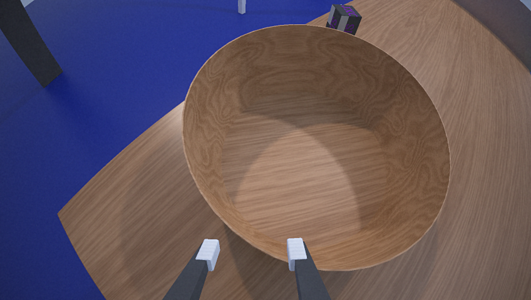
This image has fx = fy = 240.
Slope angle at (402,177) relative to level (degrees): 70
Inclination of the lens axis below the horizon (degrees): 63
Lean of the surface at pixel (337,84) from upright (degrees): 20
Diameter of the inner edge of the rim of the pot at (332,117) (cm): 24.0
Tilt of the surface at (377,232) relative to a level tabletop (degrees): 71
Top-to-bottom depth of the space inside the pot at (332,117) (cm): 9.3
